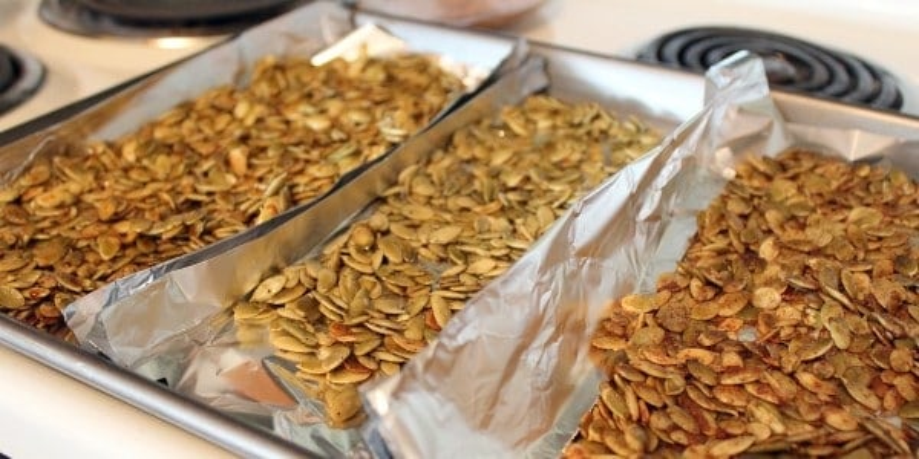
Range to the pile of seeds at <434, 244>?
0.682 m.

